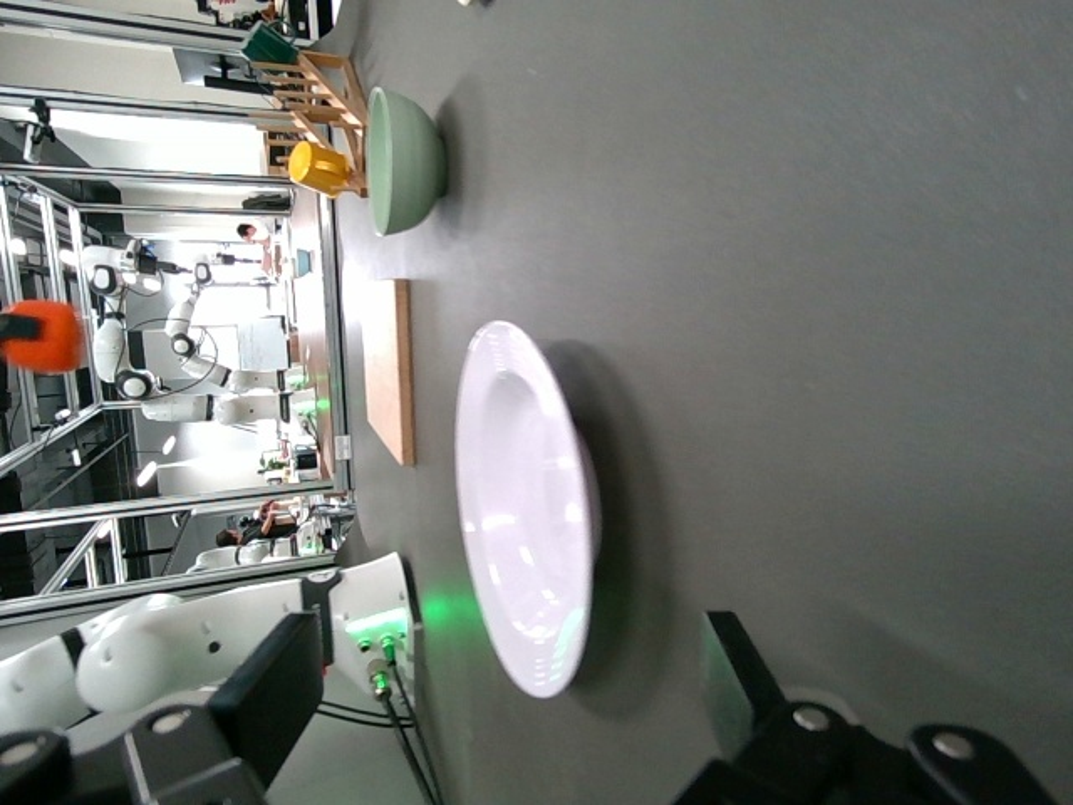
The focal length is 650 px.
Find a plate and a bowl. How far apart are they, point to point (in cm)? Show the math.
Plate: at (527, 490), depth ≈ 42.2 cm
Bowl: at (404, 150), depth ≈ 55.7 cm
Offset across the image ≈ 29.6 cm
Depth offset = 55.7 - 42.2 = 13.5 cm
Total distance = √(offset across the image² + depth offset²) = √(29.6² + 13.5²) = 32.5 cm
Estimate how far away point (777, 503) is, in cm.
22.5
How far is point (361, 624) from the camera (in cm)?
86.7
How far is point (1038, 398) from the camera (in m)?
0.145
